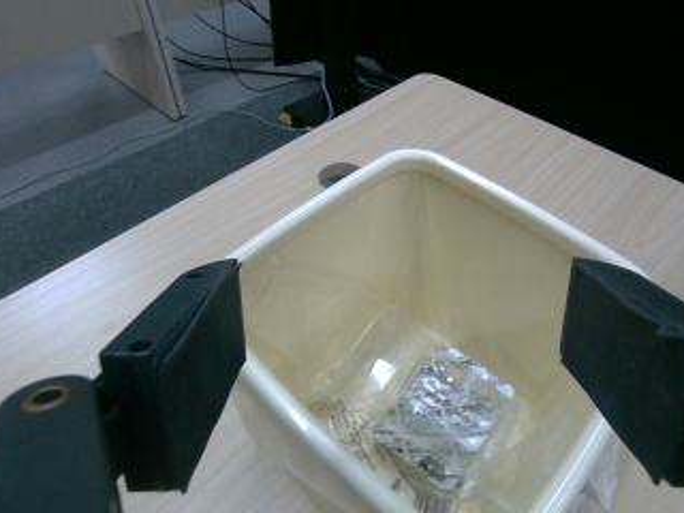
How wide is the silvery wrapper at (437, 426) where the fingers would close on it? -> 0.083 m
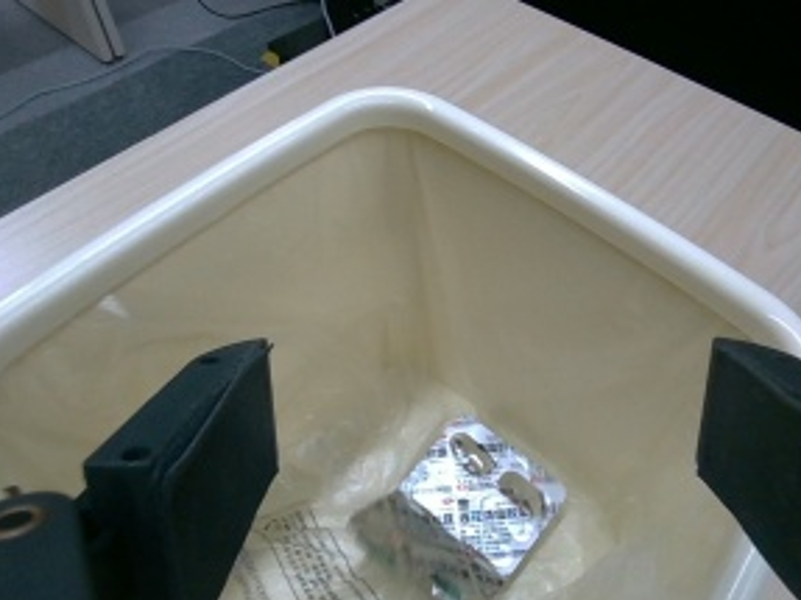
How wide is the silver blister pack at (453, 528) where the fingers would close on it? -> 0.058 m
